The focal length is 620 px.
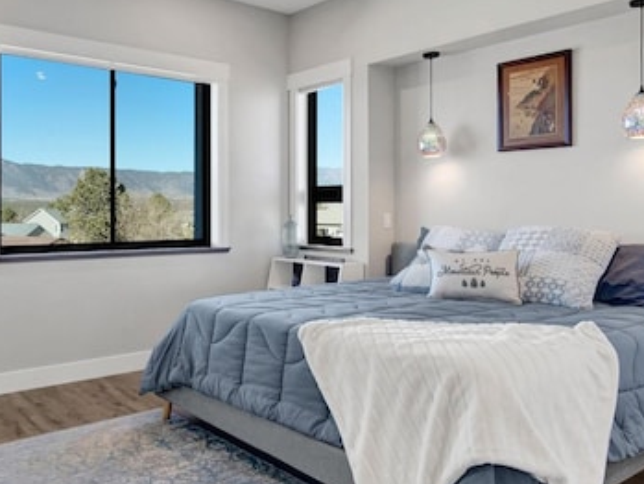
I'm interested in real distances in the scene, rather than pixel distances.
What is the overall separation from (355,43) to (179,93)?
4.87 feet

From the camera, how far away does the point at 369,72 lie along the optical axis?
479cm

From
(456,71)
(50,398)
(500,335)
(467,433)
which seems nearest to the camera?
(467,433)

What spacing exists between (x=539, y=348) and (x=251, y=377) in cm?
120

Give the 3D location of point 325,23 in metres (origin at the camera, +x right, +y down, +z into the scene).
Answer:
(0.02, -1.82, 5.08)

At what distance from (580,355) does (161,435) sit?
2.01 meters

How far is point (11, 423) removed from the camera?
3.30 meters

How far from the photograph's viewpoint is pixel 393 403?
2209mm

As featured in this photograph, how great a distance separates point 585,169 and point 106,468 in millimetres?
3187

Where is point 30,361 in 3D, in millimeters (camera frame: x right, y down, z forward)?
(-1932, 792, 3956)

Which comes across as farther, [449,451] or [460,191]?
[460,191]

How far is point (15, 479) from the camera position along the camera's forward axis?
8.66 ft

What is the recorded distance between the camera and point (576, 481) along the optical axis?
220cm

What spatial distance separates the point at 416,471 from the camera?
2.12 metres

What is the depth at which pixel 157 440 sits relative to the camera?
316cm

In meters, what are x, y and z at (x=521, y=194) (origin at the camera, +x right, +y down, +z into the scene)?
(1.28, -0.33, 4.34)

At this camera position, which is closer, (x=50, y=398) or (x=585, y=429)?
(x=585, y=429)

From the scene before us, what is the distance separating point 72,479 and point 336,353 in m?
1.31

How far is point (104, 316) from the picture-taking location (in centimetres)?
432

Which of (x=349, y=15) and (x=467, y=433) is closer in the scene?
(x=467, y=433)

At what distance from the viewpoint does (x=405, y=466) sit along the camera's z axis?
2.17 metres

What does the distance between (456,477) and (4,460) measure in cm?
206

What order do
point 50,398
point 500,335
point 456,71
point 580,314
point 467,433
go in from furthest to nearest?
point 456,71 > point 50,398 > point 580,314 > point 500,335 > point 467,433
